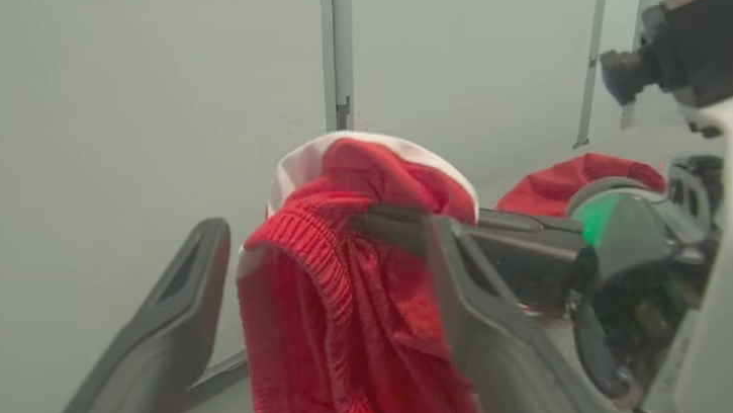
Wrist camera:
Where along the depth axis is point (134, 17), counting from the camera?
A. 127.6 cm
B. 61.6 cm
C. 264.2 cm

B

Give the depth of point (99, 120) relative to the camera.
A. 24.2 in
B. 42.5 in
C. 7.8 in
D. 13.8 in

A

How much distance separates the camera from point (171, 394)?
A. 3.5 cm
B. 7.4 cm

B

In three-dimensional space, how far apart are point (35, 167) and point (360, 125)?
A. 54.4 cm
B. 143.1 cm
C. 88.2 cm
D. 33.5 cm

A

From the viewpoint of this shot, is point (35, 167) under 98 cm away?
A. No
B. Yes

B

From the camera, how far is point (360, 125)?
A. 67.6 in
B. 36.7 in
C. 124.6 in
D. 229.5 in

B

